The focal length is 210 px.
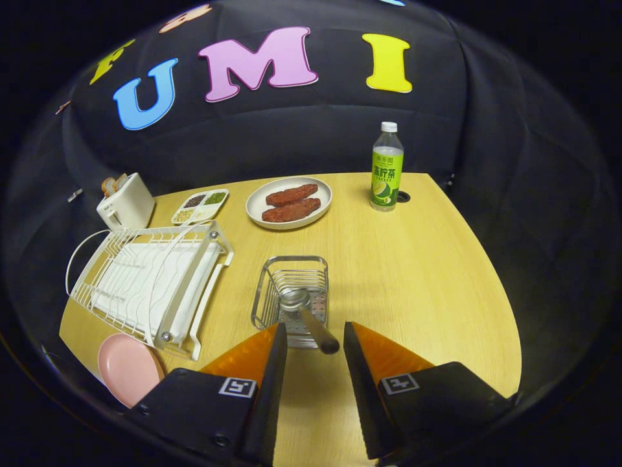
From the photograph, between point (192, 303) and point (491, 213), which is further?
point (491, 213)

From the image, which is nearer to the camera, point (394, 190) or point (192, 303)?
point (192, 303)

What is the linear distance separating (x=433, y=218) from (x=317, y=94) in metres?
0.502

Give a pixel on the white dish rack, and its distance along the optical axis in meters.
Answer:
(151, 282), 0.329 meters

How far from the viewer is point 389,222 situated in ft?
1.399

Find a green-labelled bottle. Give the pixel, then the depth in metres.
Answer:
(387,167), 0.370 metres

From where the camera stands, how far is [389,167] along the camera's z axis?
37.1 centimetres

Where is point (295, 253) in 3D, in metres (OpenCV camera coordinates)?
(-0.028, 0.041, 0.386)

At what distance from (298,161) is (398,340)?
63.0 centimetres

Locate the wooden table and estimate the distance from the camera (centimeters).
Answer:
(427, 286), 29.6 centimeters

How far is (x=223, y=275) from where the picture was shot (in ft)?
1.174

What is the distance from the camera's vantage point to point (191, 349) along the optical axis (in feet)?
0.771

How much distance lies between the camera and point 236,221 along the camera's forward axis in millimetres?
483

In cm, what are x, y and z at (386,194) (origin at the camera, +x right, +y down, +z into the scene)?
(15.6, -9.5, 41.7)

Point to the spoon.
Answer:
[304,313]

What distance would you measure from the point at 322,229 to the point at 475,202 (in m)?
0.651

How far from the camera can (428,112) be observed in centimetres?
51.7

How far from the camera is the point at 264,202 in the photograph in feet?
1.718

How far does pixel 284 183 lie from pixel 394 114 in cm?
43.8

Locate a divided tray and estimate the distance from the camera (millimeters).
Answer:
(200, 206), 530 millimeters

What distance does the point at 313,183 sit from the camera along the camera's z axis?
545 mm

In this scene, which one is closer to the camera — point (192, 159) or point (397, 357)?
point (397, 357)

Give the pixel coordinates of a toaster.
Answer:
(126, 202)
